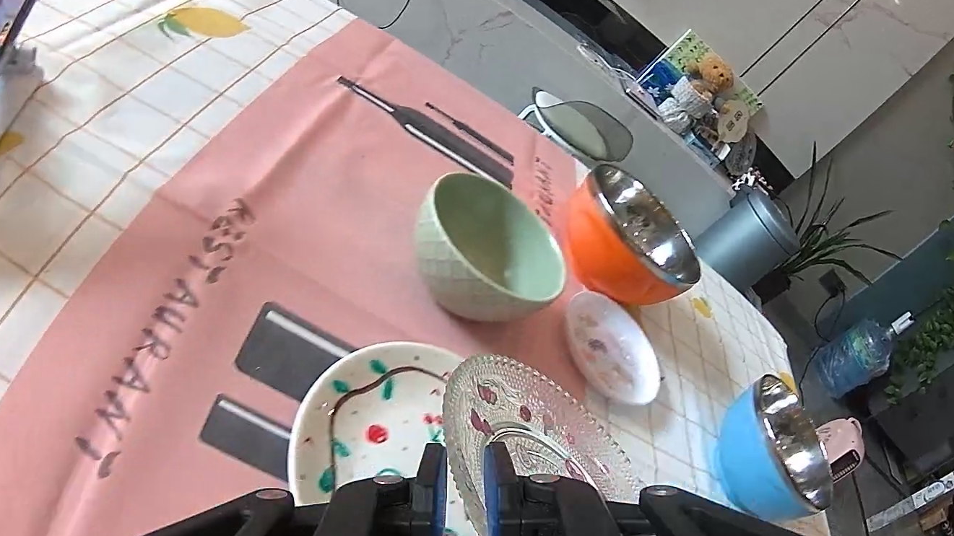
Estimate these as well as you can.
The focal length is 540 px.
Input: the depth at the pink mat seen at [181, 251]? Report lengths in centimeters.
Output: 23.2 centimeters
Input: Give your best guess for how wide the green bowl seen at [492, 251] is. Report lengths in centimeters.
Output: 8.5 centimeters
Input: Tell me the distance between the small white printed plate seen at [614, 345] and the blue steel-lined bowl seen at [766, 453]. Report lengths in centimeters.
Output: 14.4 centimeters
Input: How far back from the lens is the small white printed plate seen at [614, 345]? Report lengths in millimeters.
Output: 404 millimeters
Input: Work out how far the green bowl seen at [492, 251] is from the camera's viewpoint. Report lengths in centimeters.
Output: 34.7 centimeters
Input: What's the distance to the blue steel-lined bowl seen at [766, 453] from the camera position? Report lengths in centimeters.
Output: 34.1 centimeters
